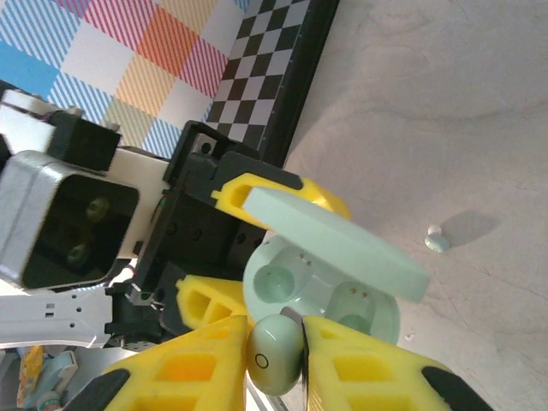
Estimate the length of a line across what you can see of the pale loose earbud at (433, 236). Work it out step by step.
True size ≈ 2.8 cm
Edge pixels: (428, 227), (442, 252)
Apparent size = √((442 − 428)² + (252 − 227)²) = 29 px
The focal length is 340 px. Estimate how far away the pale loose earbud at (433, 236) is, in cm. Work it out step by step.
Depth = focal length × true size / apparent size = 340 × 2.8 / 29 = 32.8 cm
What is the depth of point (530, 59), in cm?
31.3
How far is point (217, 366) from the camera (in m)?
0.065
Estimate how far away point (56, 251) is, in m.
0.109
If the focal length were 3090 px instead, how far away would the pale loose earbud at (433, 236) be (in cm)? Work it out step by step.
Depth = focal length × true size / apparent size = 3090 × 2.8 / 29 = 298.3 cm
